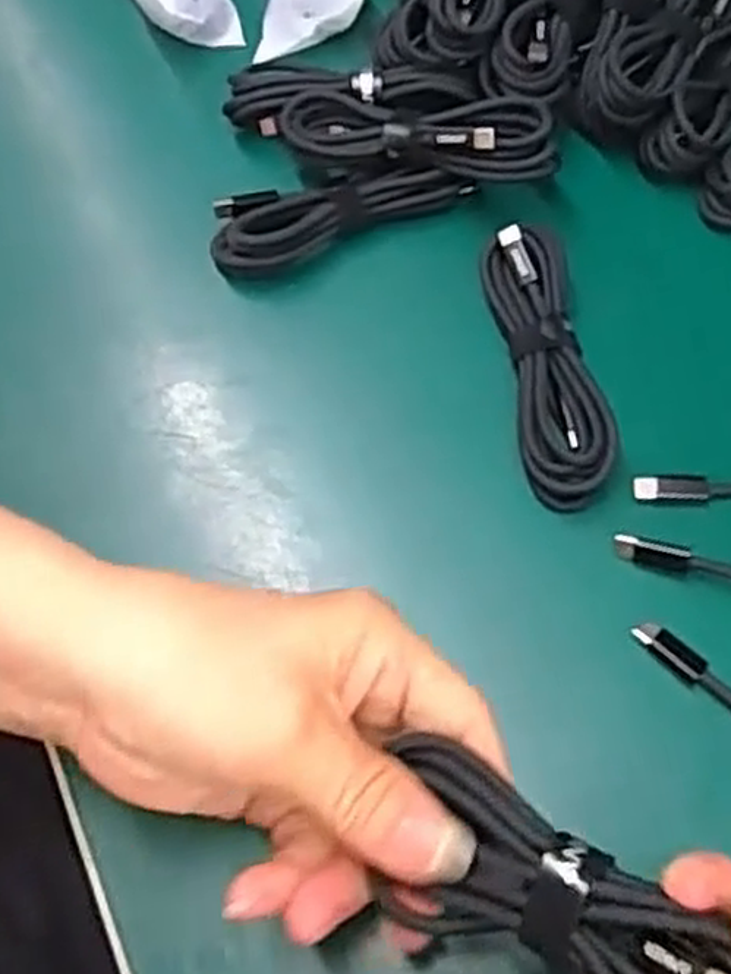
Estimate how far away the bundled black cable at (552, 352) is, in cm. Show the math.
Endpoints: (517, 223), (583, 511)
Physical size ≈ 11.1 cm
Size in pixels = sqrt((583 - 517)^2 + (511 - 223)^2) = 295 px
Focal length ≈ 1050 px
Distance = focal length * physical size / size in pixels = 1050 * 11.1 / 295 = 39.5 cm
